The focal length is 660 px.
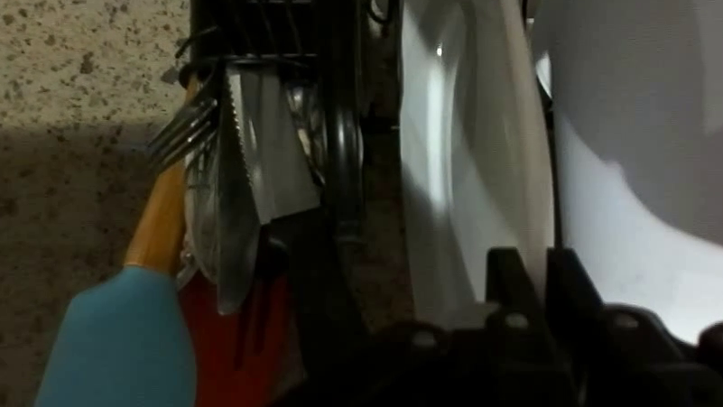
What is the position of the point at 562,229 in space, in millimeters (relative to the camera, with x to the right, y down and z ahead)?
(73, 9, 233)

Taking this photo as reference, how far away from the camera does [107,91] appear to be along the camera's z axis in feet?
1.35

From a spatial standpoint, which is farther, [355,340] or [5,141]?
[5,141]

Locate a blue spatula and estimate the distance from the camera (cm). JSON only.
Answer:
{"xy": [111, 392], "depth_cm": 26.6}

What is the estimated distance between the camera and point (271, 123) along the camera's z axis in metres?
0.32

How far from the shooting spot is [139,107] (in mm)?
410

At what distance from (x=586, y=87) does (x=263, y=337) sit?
0.669ft

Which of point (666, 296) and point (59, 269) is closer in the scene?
point (666, 296)

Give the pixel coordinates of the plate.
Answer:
(471, 111)

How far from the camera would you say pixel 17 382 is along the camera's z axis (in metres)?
0.39

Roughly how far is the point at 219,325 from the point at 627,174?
0.657ft

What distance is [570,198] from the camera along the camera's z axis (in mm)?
226

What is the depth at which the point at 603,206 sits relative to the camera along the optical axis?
0.21 m

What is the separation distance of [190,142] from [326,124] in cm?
11.7

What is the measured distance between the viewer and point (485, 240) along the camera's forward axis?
19.6 cm

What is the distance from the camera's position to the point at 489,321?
0.417 ft

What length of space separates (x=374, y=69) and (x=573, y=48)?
193 millimetres

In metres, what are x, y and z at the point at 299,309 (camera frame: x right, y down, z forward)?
(-0.025, 0.043, 0.270)

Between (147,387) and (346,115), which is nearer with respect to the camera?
(346,115)
